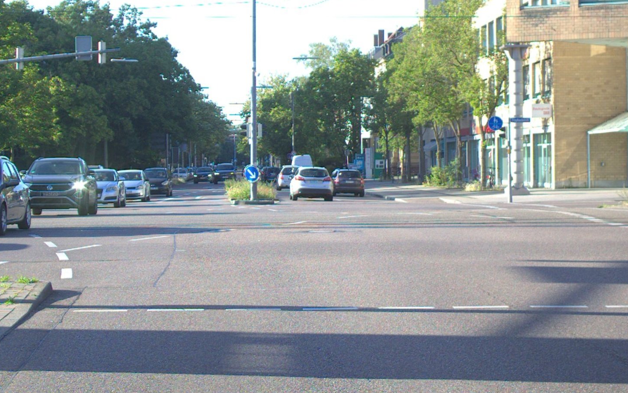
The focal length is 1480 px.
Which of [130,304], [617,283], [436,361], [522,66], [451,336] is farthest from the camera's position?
[522,66]

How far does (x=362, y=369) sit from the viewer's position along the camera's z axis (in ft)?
33.3

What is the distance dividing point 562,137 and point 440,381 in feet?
234

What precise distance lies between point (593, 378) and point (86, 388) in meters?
3.33

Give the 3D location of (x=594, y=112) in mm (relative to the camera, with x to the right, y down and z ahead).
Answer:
(14475, -4266, 76850)

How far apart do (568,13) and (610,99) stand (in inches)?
458

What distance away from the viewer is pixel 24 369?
1021 cm

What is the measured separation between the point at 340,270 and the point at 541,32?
50718 millimetres

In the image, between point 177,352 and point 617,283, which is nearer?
point 177,352

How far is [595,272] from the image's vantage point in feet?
57.4

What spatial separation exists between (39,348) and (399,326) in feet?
10.1

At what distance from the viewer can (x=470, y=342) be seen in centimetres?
1151

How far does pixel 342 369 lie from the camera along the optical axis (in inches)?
404

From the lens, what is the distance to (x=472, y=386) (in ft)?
31.3

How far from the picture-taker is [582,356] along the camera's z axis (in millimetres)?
10766

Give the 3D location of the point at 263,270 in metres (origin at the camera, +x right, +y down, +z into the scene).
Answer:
(-0.61, 0.88, 17.94)

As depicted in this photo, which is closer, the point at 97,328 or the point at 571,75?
the point at 97,328

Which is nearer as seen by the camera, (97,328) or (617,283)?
(97,328)

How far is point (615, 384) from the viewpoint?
9.64 m

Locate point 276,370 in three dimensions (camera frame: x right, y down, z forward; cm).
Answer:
(-25, 118, 1014)

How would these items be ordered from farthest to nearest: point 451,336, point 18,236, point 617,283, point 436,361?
point 18,236
point 617,283
point 451,336
point 436,361

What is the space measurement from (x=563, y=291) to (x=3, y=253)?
938 centimetres

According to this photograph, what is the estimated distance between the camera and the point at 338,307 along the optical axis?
1394 cm
